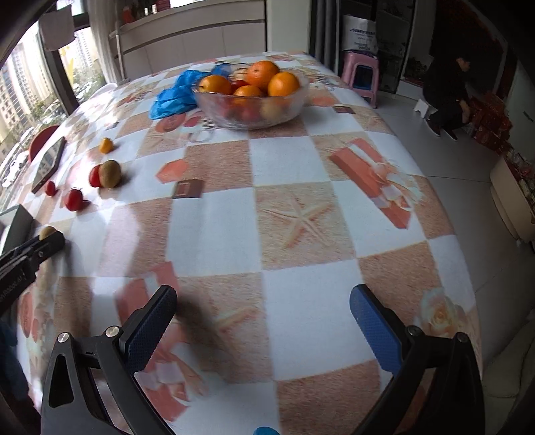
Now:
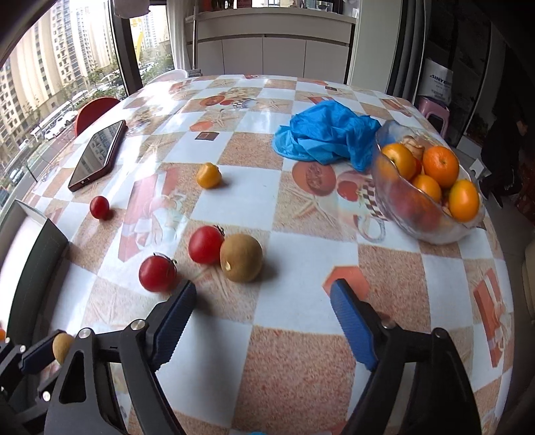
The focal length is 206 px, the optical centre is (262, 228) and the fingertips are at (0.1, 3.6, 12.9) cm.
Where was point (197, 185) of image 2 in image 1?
[102, 154]
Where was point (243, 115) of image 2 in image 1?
[138, 105]
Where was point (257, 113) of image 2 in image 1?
[148, 99]
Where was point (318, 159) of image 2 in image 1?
[174, 112]
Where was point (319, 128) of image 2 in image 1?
[172, 92]
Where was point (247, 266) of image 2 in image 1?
[109, 176]
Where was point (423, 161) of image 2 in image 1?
[249, 79]
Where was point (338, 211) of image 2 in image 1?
[179, 135]
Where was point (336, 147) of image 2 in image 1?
[183, 99]
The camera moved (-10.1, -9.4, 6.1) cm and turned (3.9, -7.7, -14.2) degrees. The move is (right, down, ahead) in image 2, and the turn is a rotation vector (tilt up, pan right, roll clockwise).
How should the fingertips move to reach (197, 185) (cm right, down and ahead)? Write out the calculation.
In image 1: (102, 154)
Lens distortion: too large to triangulate
Depth by eye ≈ 17.4 cm
Right of the camera ≈ -5.8 cm
Down from the camera ≈ -3.8 cm
From the fingertips = (right, down, depth) - fingertips = (-5.8, -3.8, 17.4) - (0.1, 3.6, 12.9) = (-5.9, -7.4, 4.5) cm
Would closing now pinch that exact spot? no
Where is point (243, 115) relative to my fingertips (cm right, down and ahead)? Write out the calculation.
In image 1: (138, 105)
Lens distortion: too large to triangulate
Depth by eye ≈ 25.5 cm
Right of the camera ≈ -2.6 cm
Down from the camera ≈ -15.7 cm
From the fingertips = (right, down, depth) - fingertips = (-2.6, -15.7, 25.5) - (0.1, 3.6, 12.9) = (-2.7, -19.3, 12.6) cm
Would closing now pinch that exact spot? no
